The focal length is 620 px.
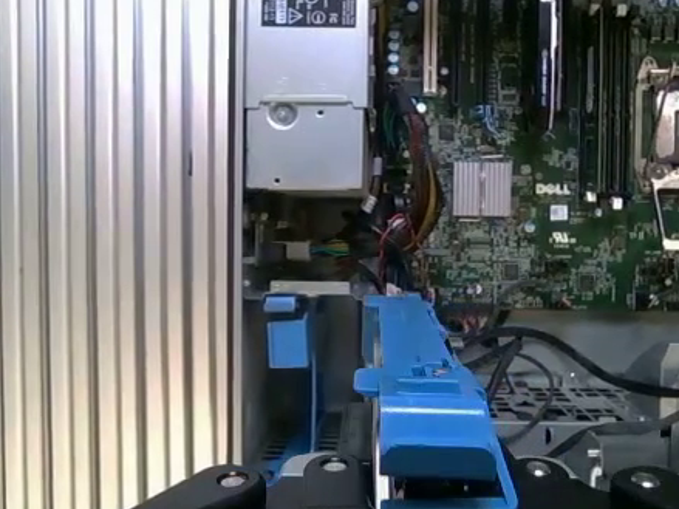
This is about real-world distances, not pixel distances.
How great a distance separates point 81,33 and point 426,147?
1.035 ft

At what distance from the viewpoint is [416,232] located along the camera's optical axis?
41.6cm

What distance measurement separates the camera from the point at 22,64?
51.8 centimetres

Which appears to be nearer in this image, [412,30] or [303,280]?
[303,280]

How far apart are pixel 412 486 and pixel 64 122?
51.0 centimetres

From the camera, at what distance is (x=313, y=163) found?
0.331 m

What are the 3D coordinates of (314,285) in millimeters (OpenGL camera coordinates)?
(-14, -17, -343)

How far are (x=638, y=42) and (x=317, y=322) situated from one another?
0.328 m

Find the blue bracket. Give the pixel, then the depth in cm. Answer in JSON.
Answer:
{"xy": [433, 455], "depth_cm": 9.6}

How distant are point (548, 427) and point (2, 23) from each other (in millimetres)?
534

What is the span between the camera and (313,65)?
1.076ft

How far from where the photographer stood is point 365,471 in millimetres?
106

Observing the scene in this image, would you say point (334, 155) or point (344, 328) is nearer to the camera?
point (334, 155)

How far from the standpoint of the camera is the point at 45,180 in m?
0.524

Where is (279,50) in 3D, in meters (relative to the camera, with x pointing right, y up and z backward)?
(-0.032, 0.110, -0.328)

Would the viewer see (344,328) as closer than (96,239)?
Yes

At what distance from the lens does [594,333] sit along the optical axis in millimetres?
479

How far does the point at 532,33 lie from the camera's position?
42.0 cm
